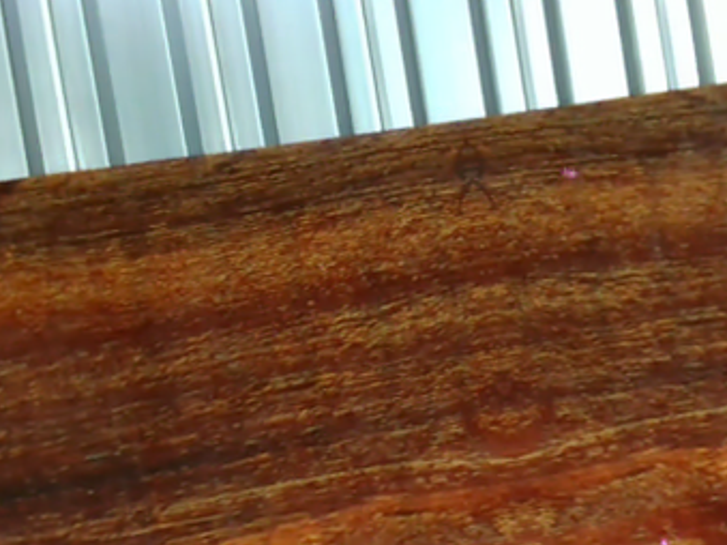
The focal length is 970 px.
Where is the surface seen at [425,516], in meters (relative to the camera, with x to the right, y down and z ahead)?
(0.033, 0.130, 0.511)

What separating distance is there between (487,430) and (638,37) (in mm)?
229

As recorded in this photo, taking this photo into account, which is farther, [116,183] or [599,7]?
[599,7]

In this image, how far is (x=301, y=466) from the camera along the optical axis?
50.6 centimetres

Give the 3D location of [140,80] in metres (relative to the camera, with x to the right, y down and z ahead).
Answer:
(-0.116, -0.099, 0.509)

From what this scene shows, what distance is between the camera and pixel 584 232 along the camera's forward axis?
52.8cm

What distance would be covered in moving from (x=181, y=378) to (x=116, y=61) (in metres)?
0.167

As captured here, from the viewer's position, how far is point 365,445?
0.510m

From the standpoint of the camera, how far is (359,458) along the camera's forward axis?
509 millimetres

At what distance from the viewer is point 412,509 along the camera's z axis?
0.511 m

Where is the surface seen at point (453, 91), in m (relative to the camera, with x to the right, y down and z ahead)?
(0.048, -0.097, 0.526)

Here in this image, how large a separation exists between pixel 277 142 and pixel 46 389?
0.574 feet

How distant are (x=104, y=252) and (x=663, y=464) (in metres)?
0.321

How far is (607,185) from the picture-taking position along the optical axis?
53.1cm

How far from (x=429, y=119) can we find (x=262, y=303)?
133mm

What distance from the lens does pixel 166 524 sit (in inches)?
19.57

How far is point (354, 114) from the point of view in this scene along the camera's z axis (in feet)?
1.706

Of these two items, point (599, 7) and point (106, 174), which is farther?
point (599, 7)

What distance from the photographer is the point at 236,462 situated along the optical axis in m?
0.503

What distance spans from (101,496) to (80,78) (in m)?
0.216
